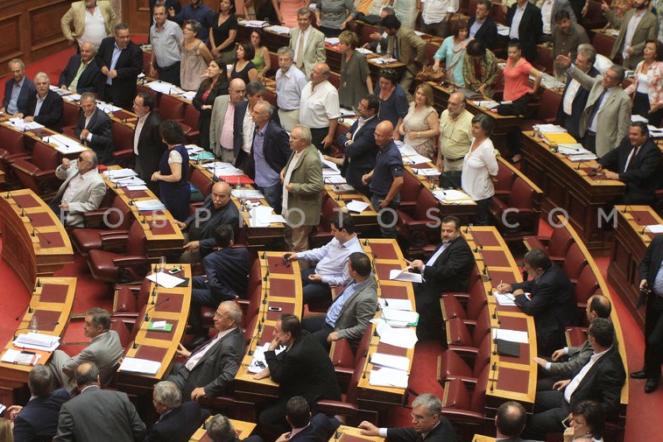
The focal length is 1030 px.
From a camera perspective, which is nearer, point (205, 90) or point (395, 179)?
point (395, 179)

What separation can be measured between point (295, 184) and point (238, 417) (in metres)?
2.81

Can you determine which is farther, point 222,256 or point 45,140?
point 45,140

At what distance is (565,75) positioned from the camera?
1286cm

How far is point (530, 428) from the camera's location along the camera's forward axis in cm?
720

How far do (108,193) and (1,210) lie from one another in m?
1.11

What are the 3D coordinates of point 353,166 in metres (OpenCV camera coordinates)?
(0.22, -0.56, 10.55)

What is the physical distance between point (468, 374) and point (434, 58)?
598 cm

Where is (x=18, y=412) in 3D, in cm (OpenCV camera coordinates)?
(-225, 138, 744)

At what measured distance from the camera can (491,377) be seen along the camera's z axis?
24.3 ft

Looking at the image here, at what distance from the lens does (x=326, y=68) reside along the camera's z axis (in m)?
11.2

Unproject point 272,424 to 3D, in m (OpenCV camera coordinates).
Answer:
(-0.42, 1.47, 7.44)

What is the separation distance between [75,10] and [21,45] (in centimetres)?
209

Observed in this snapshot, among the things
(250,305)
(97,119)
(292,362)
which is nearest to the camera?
(292,362)

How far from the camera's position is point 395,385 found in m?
7.34

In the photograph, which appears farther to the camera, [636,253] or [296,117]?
[296,117]

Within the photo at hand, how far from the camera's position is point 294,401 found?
6853 millimetres

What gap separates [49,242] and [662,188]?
19.7 ft

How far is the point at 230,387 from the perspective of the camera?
765cm

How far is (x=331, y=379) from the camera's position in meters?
7.49

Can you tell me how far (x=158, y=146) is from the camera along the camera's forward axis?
36.3ft

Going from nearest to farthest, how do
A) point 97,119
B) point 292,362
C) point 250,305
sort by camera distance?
1. point 292,362
2. point 250,305
3. point 97,119

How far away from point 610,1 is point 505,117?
14.6 feet
